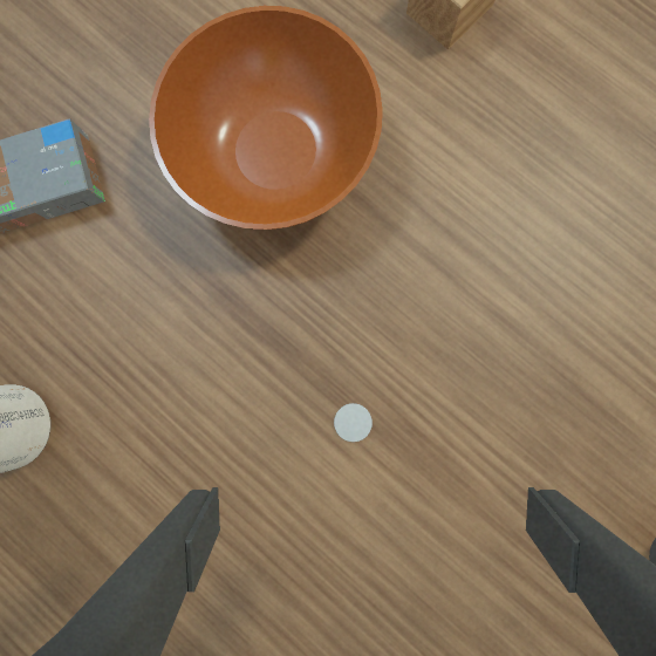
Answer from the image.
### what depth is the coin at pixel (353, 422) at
~29.9 centimetres.

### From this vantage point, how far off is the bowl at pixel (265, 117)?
~31.8 centimetres.

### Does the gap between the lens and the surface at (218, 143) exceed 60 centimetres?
No.

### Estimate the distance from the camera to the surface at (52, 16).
~33.4 centimetres.

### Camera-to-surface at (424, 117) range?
~31.8 centimetres.

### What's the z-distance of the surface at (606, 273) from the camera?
~30.4 centimetres.

